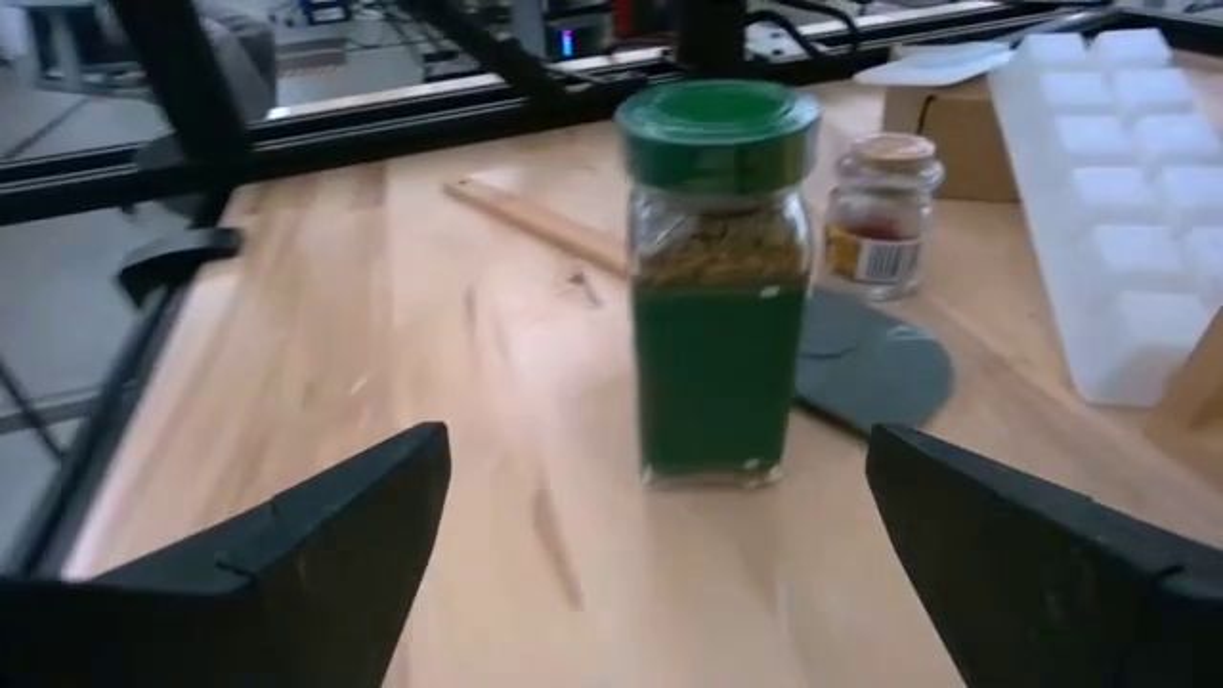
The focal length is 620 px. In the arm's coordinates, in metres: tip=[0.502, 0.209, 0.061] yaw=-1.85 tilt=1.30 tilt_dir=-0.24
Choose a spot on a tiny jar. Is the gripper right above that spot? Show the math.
Tiny jar: pixel (889, 169)
Spot straight below the gripper: (687, 651)
Error right in the picture ≈ 0.095 m
Error up in the picture ≈ 0.151 m
Picture right, in the arm's axes = (cos(yaw), sin(yaw)) = (cos(-1.85), sin(-1.85)) = (-0.276, -0.961)
Picture up, in the arm's axes = (-sin(yaw), cos(yaw)) = (0.961, -0.276)
Move = error right × picture right + error up × picture up = 0.095 × (-0.276, -0.961) + 0.151 × (0.961, -0.276) = (0.119, -0.133) m
Target = tip + move = (0.502, 0.209) + (0.119, -0.133) = (0.621, 0.076) m
Distance to move = √(0.119² + (-0.133)²) = 0.178 m
Lined up (within 0.02 m)? 0.178 ≥ 0.02, so no
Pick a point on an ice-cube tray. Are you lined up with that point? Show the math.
Ice-cube tray: pixel (1115, 146)
Spot straight below the gripper: (687, 651)
Error right in the picture ≈ 0.183 m
Error up in the picture ≈ 0.159 m
Picture right, in the arm's axes = (cos(yaw), sin(yaw)) = (cos(-1.85), sin(-1.85)) = (-0.276, -0.961)
Picture up, in the arm's axes = (-sin(yaw), cos(yaw)) = (0.961, -0.276)
Move = error right × picture right + error up × picture up = 0.183 × (-0.276, -0.961) + 0.159 × (0.961, -0.276) = (0.102, -0.220) m
Target = tip + move = (0.502, 0.209) + (0.102, -0.220) = (0.604, -0.011) m
Distance to move = √(0.102² + (-0.220)²) = 0.242 m
Lined up (within 0.02 m)? 0.242 ≥ 0.02, so no
